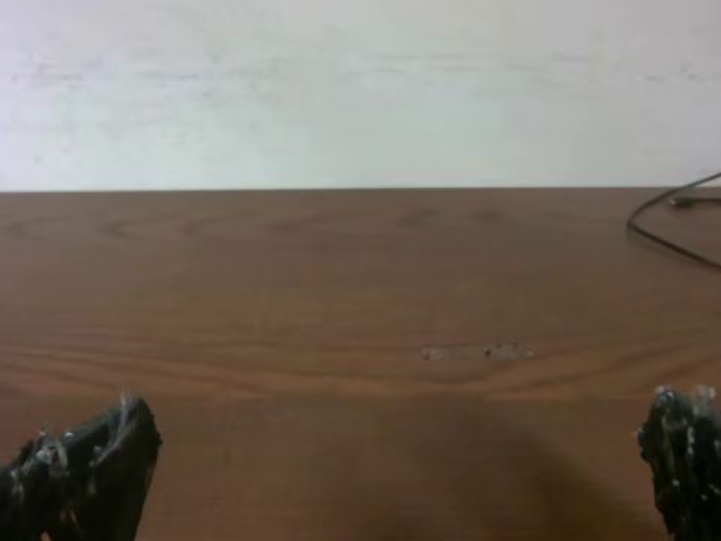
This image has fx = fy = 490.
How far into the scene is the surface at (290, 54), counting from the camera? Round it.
55 centimetres

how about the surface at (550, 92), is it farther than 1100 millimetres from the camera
No

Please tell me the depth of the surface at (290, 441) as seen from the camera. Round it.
30 centimetres

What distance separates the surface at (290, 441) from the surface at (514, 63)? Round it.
46 centimetres

